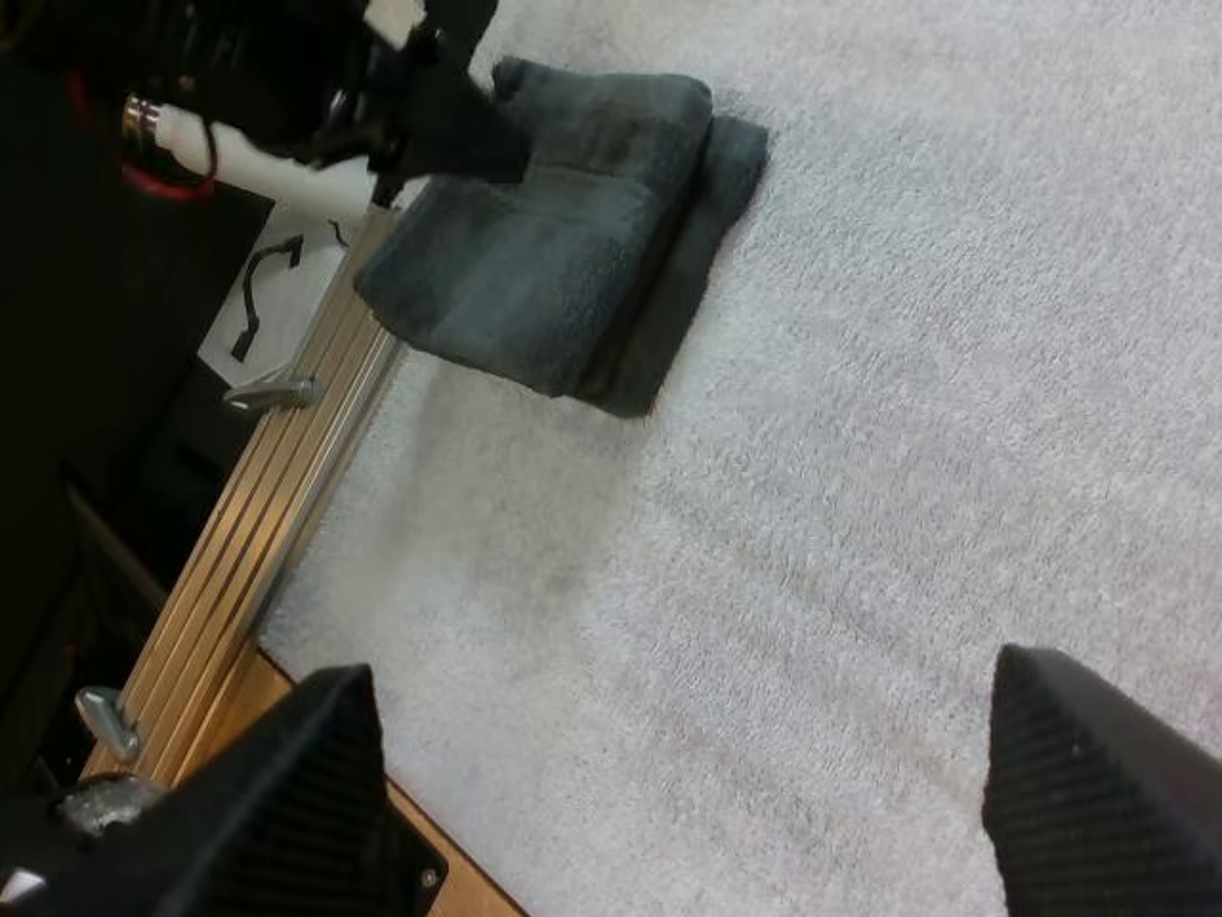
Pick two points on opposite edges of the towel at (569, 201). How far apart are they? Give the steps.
True size ≈ 15.5 cm
Edges: (489, 371), (630, 74)
Size in pixels = √((630 - 489)² + (371 - 74)²) = 329 px
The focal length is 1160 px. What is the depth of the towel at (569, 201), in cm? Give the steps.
Distance = focal length × true size / size in pixels = 1160 × 15.5 / 329 = 54.7 cm
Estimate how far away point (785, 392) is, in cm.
51.1
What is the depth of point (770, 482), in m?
0.502
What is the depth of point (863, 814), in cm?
43.3
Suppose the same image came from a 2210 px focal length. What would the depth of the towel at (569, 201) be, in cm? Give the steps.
Distance = focal length × true size / size in pixels = 2210 × 15.5 / 329 = 104.1 cm
